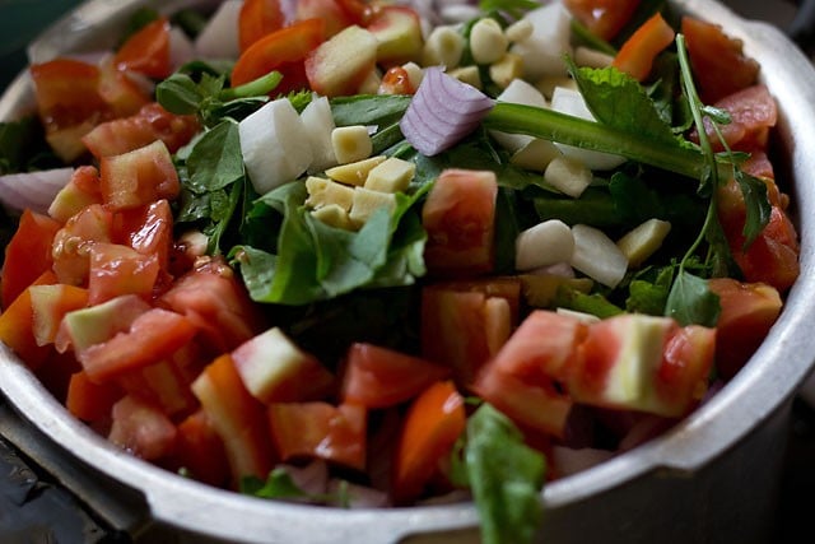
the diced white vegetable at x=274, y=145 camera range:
18.5 inches
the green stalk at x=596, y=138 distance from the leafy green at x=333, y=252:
3.6 inches
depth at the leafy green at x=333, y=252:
17.2 inches
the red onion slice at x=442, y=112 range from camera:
18.3 inches
